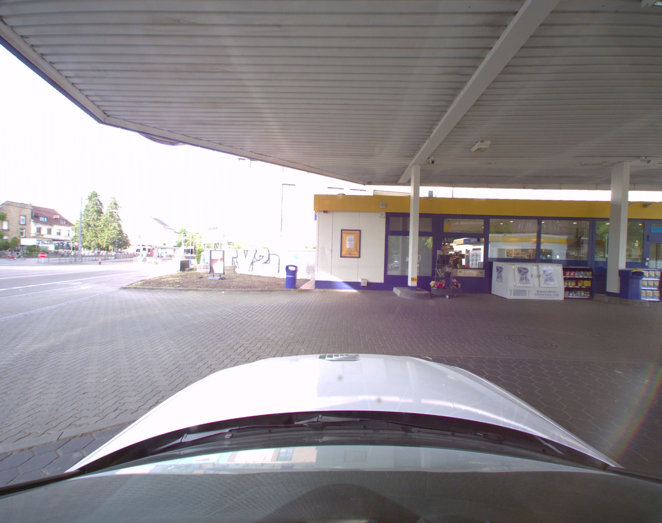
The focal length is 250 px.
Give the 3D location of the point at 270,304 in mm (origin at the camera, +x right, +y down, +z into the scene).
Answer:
(-1934, 1290, 7363)

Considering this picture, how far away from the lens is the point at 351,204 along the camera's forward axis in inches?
364

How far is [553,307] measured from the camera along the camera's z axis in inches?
281

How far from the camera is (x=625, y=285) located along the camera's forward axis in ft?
25.9

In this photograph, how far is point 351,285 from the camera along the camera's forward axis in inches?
370

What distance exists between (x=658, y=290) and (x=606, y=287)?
185cm

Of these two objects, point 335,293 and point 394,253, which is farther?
point 394,253

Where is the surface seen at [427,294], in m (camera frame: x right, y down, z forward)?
(2.92, 1.10, 7.89)

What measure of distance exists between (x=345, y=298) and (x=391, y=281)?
234 centimetres

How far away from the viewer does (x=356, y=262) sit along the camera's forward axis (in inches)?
369

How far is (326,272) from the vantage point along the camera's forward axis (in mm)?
9389

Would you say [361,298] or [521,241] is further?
[521,241]

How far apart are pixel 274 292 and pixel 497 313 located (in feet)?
23.4

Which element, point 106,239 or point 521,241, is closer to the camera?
point 521,241

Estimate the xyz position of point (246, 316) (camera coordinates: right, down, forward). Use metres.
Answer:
(-2.18, 1.36, 6.06)

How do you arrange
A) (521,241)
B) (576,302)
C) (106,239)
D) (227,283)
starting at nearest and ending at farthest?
(576,302) → (227,283) → (521,241) → (106,239)

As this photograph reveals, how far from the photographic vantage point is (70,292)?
35.1ft

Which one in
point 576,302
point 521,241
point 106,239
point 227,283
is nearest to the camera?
point 576,302

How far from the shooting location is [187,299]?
8.44 metres

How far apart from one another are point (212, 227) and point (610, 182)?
21.4 m

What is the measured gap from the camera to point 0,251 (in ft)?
126

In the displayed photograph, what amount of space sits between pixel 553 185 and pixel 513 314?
7.77 meters

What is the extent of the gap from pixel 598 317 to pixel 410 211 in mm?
5669
